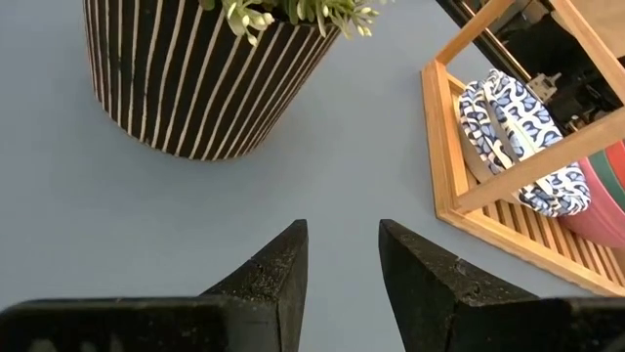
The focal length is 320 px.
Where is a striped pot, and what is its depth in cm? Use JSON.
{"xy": [195, 79], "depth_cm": 15.2}
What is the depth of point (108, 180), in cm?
18.1
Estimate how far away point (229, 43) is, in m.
0.135
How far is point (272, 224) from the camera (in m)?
0.219
